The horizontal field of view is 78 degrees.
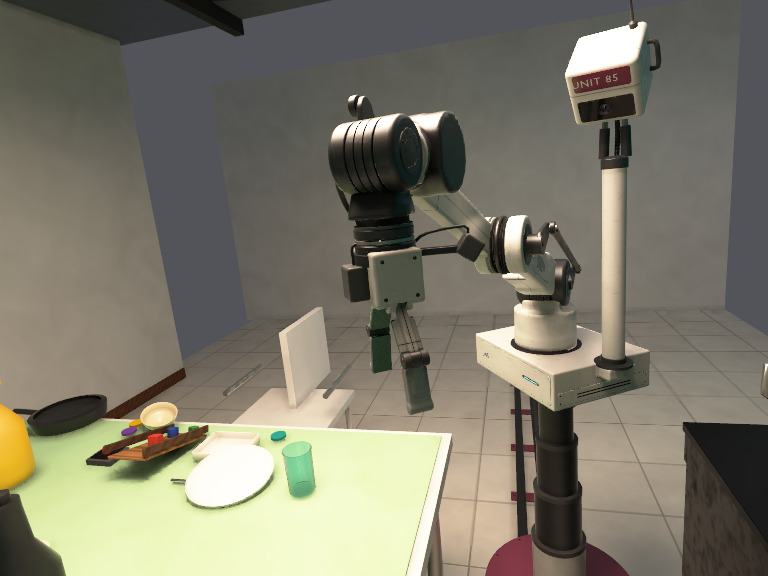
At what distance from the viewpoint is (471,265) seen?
545.0cm

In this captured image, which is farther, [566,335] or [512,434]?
[512,434]

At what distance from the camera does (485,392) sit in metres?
3.534

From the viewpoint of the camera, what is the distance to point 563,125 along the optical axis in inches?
192.25

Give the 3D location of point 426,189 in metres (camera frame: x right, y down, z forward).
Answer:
(0.049, -0.112, 0.537)

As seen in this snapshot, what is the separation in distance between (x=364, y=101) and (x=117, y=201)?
12.713ft

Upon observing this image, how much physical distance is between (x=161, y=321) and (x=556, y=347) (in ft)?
12.538

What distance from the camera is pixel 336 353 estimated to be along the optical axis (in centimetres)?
471.2

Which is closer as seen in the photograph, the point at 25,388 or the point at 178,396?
the point at 25,388

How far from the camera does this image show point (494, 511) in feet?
7.440

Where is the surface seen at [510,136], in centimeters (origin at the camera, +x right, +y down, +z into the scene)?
(135.3, -162.1, 503.4)

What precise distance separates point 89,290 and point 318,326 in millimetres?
1941

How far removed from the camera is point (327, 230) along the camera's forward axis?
5.798 m

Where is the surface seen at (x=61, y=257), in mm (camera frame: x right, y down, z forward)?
(-2253, -213, 3287)

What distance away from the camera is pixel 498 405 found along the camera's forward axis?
331.3 centimetres

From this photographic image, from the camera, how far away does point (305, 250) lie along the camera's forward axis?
5932mm

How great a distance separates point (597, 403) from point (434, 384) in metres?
1.189

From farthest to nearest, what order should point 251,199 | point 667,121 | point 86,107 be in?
point 251,199
point 667,121
point 86,107

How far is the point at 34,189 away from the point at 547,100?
14.955 feet

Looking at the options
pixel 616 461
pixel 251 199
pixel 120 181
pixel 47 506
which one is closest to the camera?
pixel 47 506

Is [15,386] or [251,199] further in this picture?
[251,199]

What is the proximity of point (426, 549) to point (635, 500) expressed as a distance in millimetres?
1643

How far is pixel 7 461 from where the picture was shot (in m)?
1.474
